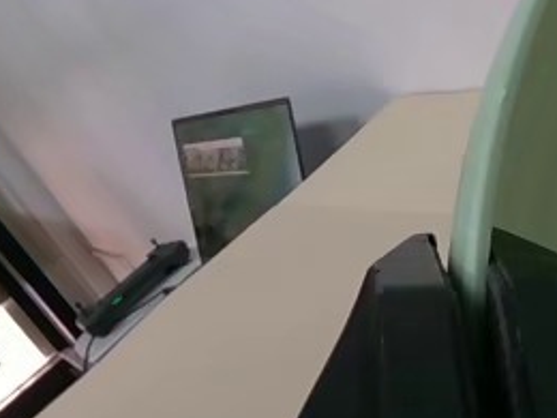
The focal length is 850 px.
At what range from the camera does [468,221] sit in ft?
0.28

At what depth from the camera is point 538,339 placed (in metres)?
0.07

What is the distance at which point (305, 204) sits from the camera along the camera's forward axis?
797mm

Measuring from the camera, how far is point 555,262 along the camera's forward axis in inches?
3.13

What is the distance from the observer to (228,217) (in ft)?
3.76

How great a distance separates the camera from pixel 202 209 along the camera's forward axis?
3.934 feet

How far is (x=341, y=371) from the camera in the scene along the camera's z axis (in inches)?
2.91

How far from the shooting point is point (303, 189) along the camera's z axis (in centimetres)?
82.5
